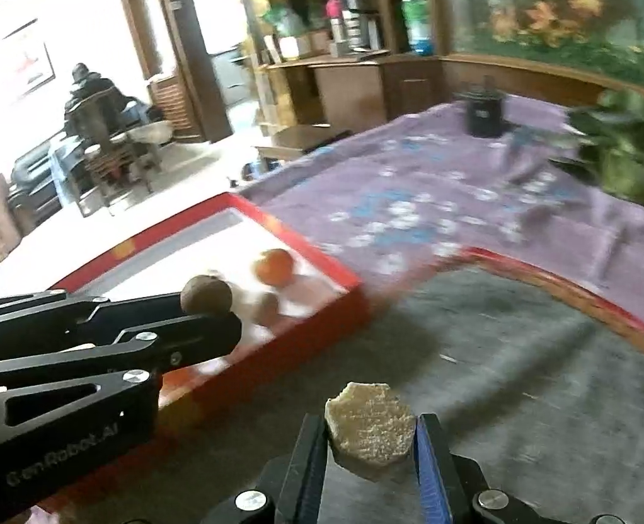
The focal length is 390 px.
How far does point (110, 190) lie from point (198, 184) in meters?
0.980

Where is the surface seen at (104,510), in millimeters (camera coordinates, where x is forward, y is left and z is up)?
(171, 137, -139)

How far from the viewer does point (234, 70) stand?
4.113 m

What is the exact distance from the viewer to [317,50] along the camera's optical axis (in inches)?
74.32

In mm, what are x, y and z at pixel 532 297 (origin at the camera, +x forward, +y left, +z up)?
(231, -139, -20)

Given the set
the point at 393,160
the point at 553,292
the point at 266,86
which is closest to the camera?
the point at 553,292

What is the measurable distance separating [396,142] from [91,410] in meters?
0.512

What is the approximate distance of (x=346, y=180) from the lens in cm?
45.2

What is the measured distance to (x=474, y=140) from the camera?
0.497 meters

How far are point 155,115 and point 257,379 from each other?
4469 mm

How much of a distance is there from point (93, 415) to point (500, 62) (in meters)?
1.488

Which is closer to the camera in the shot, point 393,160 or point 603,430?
point 603,430

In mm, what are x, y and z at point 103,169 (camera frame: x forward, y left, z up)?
(2830, 1823, 838)

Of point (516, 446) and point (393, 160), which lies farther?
point (393, 160)

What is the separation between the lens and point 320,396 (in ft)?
0.697

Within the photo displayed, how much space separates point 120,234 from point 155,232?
8.037 ft

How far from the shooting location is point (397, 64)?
1.412 meters

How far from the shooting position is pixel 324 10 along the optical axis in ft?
6.049

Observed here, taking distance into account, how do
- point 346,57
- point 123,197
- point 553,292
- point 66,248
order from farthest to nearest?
point 123,197 → point 66,248 → point 346,57 → point 553,292

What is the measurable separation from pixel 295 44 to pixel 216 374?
202.2 centimetres

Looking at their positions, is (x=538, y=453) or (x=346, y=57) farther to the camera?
(x=346, y=57)

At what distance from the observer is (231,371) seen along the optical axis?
208 millimetres

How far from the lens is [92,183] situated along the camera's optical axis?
3197mm
